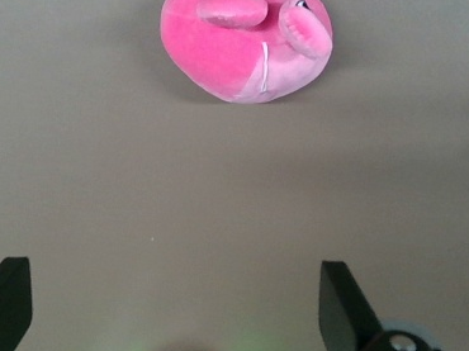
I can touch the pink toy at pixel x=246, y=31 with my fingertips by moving 46 mm to the right, 106 mm up and 296 mm forward.
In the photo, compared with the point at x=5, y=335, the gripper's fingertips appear higher.
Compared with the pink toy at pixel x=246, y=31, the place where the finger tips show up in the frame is lower.
